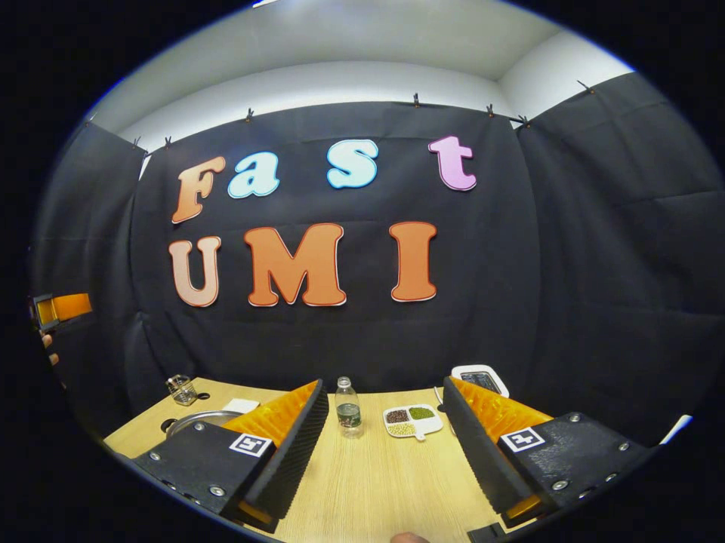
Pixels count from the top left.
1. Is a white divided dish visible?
Yes.
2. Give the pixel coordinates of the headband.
Headband not found.
